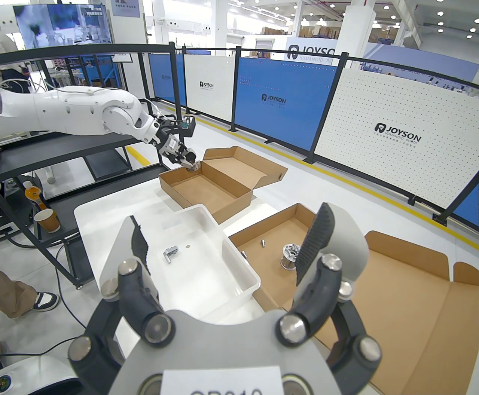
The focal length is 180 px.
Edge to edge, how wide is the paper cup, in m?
Close to 0.078 m.
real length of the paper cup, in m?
Somewhere around 0.109 m.
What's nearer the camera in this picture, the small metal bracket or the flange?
The small metal bracket is nearer the lens.
